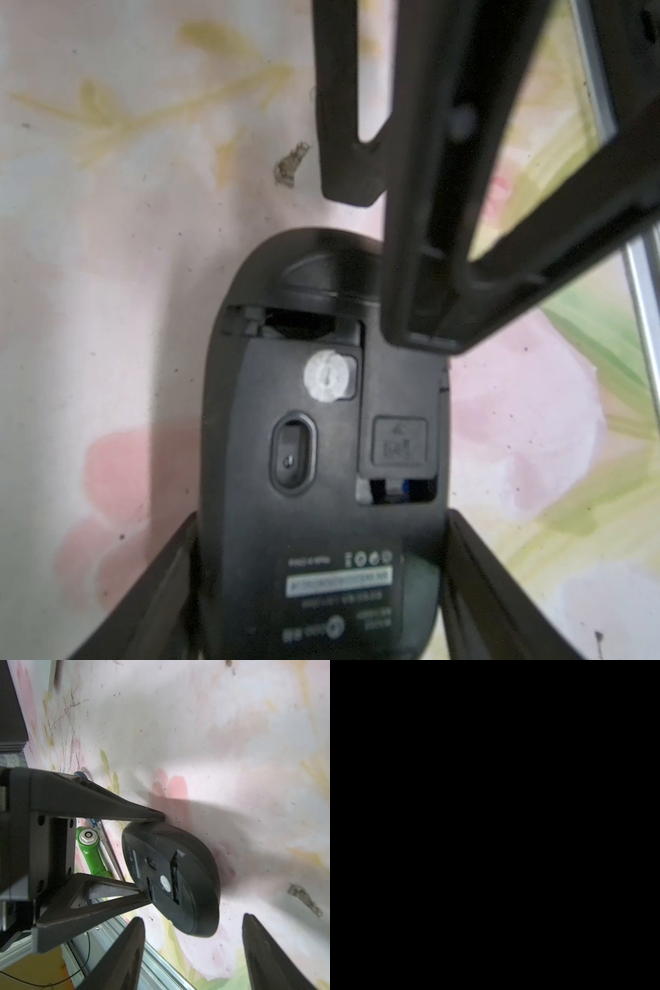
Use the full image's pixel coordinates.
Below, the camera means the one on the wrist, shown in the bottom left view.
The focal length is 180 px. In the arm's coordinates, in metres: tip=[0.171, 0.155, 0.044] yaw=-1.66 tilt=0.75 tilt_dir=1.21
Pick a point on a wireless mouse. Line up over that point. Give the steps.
Wireless mouse: at (193, 871)
Spot straight below the gripper: (205, 914)
Offset right in the image: about -0.007 m
Offset up in the image: about 0.023 m
Image right, in the arm's axes = (cos(yaw), sin(yaw)) = (cos(-1.66), sin(-1.66)) = (-0.089, -0.996)
Image up, in the arm's axes = (-sin(yaw), cos(yaw)) = (0.996, -0.089)
Move = offset right * image right + offset up * image up = -0.007 * (-0.089, -0.996) + 0.023 * (0.996, -0.089) = (0.024, 0.005) m
Target = tip + move = (0.171, 0.155) + (0.024, 0.005) = (0.195, 0.160) m
Distance to move = sqrt(0.024^2 + 0.005^2) = 0.025 m
Lined up before the move (within 0.02 m)? 0.025 >= 0.02, so no
